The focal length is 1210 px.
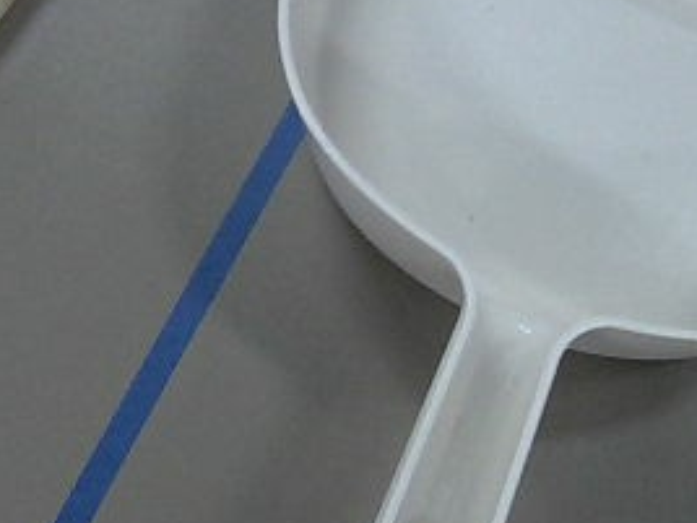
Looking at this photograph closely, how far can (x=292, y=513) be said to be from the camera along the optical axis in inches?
14.90

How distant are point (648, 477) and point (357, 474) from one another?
95 mm

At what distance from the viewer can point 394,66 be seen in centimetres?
42.5

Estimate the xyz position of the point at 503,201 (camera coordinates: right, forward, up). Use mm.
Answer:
(53, 413, 20)

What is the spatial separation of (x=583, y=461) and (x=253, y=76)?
172mm

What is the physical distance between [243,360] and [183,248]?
0.043 m

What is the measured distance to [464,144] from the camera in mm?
418

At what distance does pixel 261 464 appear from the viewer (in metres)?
0.383

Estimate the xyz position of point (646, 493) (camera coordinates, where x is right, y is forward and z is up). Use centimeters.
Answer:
(9.6, 38.6, -7.5)

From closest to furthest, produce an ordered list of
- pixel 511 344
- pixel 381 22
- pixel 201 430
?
pixel 511 344, pixel 201 430, pixel 381 22

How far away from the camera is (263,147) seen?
0.415 meters

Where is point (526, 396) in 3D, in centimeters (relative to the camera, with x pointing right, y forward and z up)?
(5.0, 33.3, -3.8)

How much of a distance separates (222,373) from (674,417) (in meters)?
0.149

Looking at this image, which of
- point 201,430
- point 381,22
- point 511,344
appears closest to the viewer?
point 511,344

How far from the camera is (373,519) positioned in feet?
1.244

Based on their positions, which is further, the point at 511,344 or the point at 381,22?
the point at 381,22

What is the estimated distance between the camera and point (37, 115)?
414 mm

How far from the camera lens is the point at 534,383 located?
0.333 meters

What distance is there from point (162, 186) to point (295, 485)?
11.0cm

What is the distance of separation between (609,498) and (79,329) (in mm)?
180

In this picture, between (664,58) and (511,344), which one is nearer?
(511,344)

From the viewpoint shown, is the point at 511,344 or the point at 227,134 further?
the point at 227,134

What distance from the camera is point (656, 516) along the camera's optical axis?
0.384 m
